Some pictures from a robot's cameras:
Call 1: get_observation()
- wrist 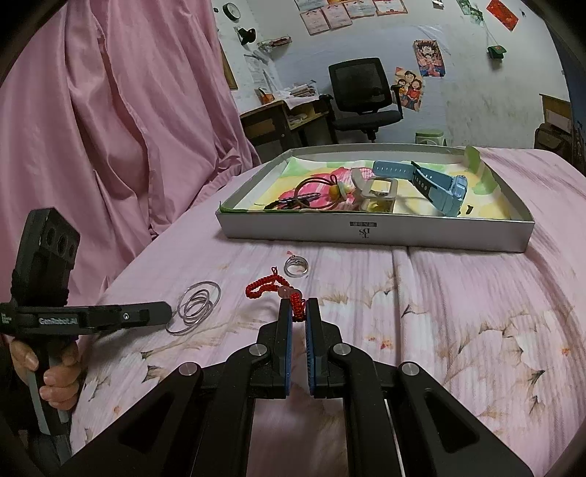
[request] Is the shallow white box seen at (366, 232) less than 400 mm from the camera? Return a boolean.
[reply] True
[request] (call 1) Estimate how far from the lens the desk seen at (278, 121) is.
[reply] 907 mm.
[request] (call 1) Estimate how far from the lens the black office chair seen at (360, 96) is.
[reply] 1418 mm.
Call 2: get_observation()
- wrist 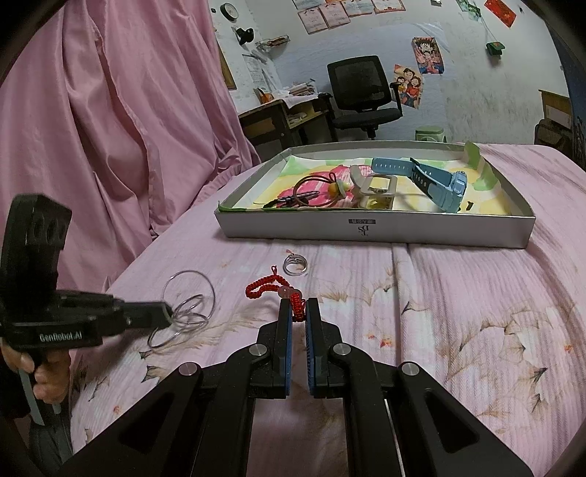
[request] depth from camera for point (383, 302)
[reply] 140 mm.
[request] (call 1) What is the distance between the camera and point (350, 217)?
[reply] 184 mm.
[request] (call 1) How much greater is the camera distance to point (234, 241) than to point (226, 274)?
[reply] 51 mm.
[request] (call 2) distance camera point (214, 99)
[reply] 784 mm.
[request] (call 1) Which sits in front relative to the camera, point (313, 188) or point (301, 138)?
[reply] Point (313, 188).
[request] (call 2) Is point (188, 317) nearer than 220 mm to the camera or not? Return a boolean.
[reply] True
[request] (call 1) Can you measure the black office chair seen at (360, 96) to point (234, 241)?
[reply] 1760 mm.
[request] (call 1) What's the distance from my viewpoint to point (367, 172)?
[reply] 326 mm.
